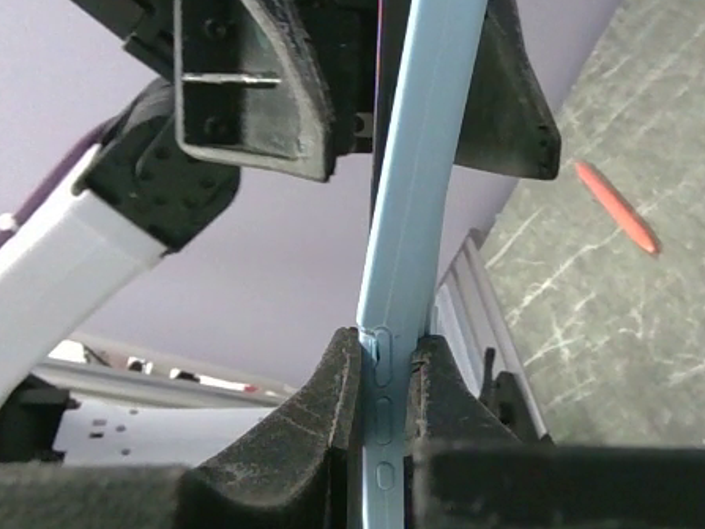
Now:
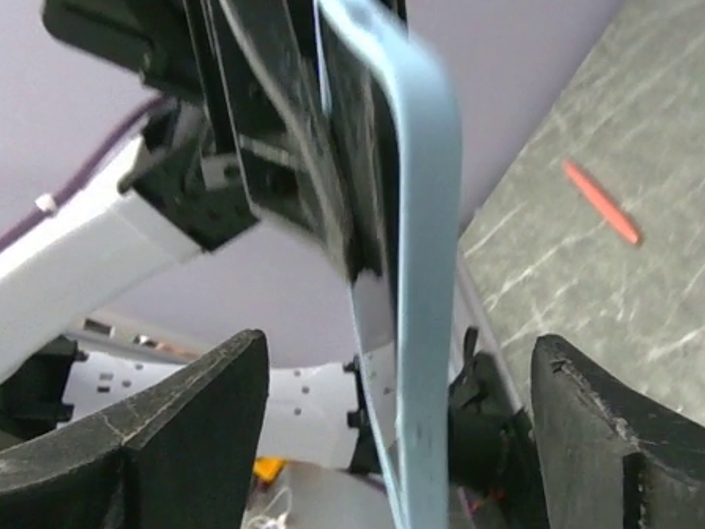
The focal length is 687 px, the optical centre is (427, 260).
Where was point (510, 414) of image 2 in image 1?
[535, 439]
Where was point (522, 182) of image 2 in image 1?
[538, 187]
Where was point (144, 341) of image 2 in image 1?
[177, 373]
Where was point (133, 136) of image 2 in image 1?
moved
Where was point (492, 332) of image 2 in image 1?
[515, 350]
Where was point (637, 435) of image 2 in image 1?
on the gripper
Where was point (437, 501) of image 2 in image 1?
moved
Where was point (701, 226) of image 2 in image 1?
out of view
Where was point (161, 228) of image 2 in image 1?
moved
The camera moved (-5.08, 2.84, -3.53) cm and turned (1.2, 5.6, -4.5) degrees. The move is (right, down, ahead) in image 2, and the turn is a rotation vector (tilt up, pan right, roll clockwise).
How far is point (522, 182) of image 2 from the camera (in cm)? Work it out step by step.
Match in image 1: (538, 187)
Lens distortion: small
Without the rotation = (538, 187) rotated by (-1.2, -5.6, 4.5) degrees = (475, 208)
Parallax in x = 475 − 522 = -47 px
Pixels from centre = 475 − 427 = 48 px
Depth = (focal length × move right − pixels from centre × move ahead) ÷ parallax = (687 × (-5.08) − 48 × (-3.53)) ÷ (-47) = (-3489.96 − (-169.44)) ÷ (-47) = -3320.52 ÷ (-47) = 70.6 cm
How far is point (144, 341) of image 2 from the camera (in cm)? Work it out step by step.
Match in image 1: (177, 373)
Lens distortion: small
Without the rotation = (177, 373) rotated by (-1.2, -5.6, 4.5) degrees = (88, 369)
Parallax in x = 88 − 144 = -56 px
Pixels from centre = 88 − 427 = -339 px
Depth = (focal length × move right − pixels from centre × move ahead) ÷ parallax = (687 × (-5.08) − (-339) × (-3.53)) ÷ (-56) = (-3489.96 − 1196.67) ÷ (-56) = -4686.63 ÷ (-56) = 83.7 cm
